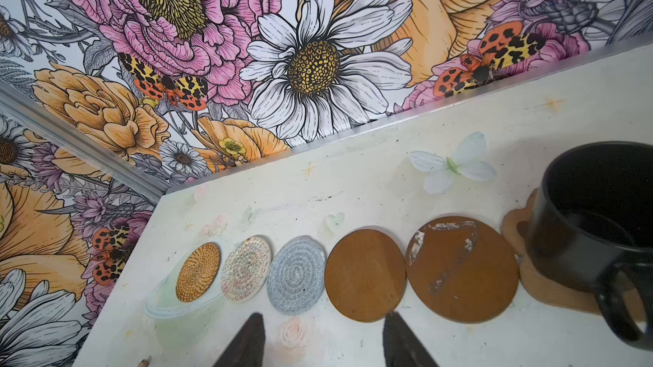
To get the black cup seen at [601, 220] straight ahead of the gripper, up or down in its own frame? down
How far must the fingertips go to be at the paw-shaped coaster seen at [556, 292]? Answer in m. 0.257
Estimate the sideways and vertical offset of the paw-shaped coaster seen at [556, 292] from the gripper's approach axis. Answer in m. right: 0.219, down: 0.095
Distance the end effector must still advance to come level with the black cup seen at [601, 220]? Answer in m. 0.124
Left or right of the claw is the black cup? right
